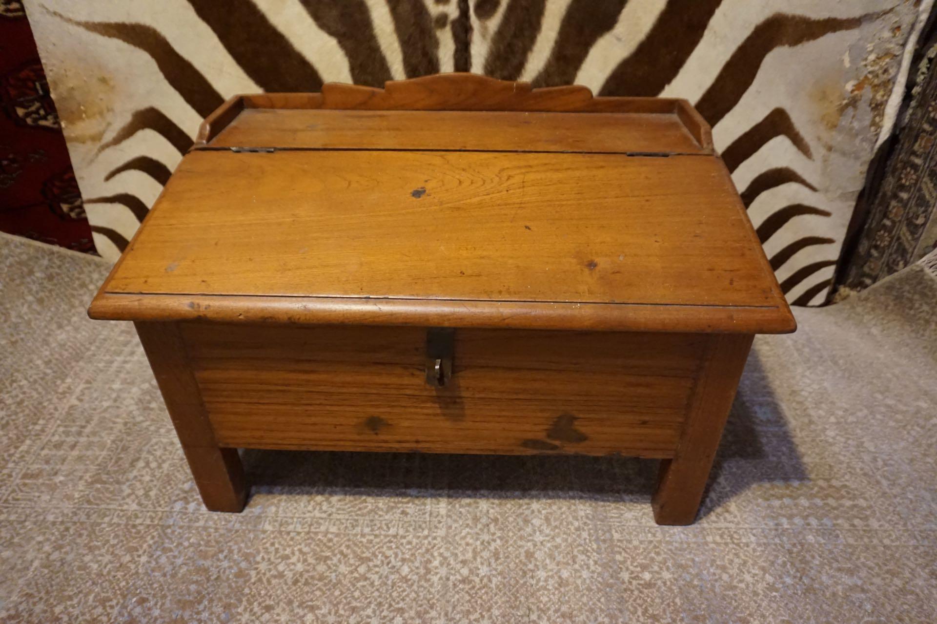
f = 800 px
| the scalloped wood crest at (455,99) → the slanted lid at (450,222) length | 13 inches |
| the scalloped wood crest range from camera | 48 inches |
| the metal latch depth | 36 inches |
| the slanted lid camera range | 37 inches |
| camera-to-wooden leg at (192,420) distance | 39 inches |
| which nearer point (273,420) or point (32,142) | Point (273,420) |
